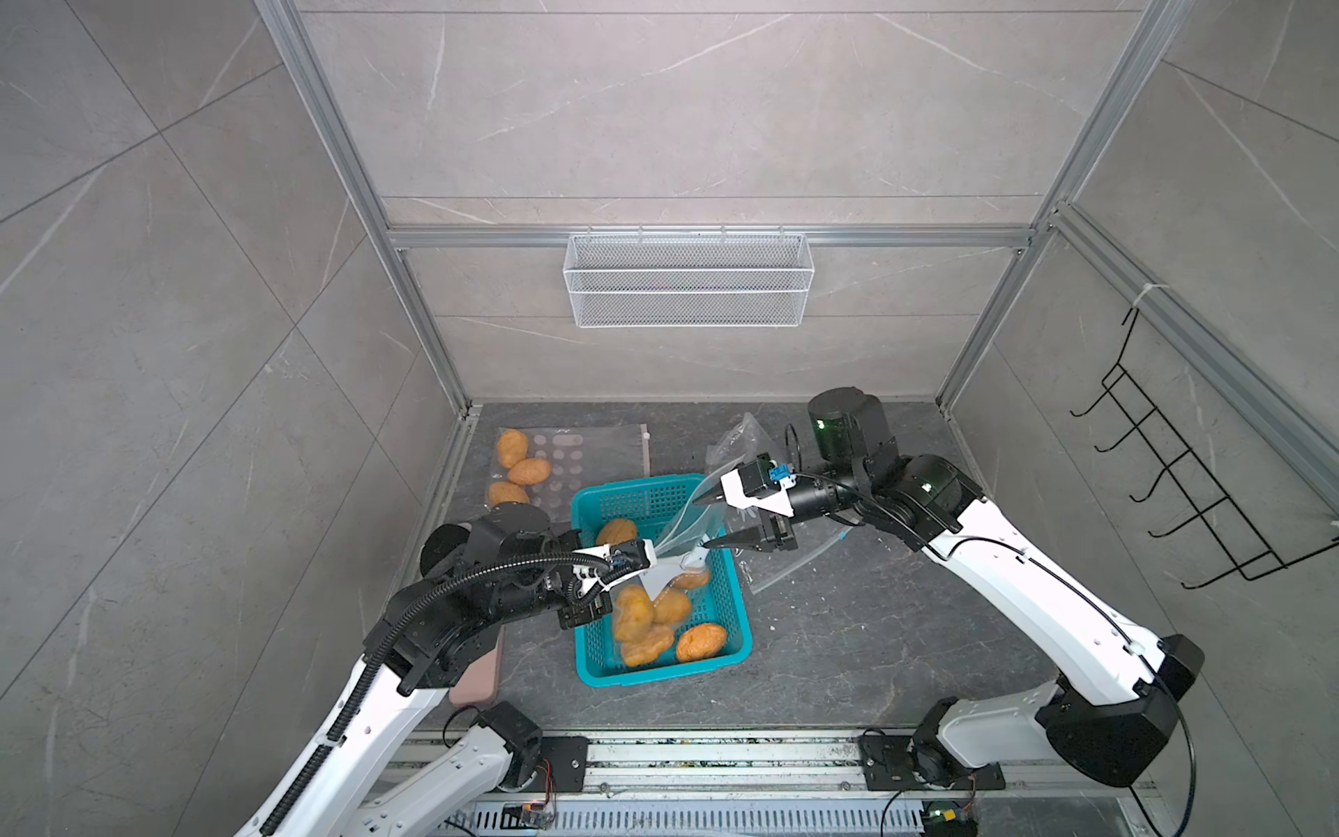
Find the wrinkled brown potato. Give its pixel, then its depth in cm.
(513, 443), 108.5 cm
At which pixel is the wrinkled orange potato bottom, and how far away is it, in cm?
(702, 642), 80.9 cm
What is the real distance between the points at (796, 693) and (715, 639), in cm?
15.7
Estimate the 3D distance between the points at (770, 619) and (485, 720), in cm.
47.8
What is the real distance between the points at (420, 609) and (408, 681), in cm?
6.6
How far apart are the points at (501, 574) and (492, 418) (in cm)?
81.4
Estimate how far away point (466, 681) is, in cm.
80.6
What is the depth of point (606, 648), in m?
0.85
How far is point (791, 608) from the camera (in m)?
0.91
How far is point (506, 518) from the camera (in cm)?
46.3
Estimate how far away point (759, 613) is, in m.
0.91
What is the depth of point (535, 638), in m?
0.88
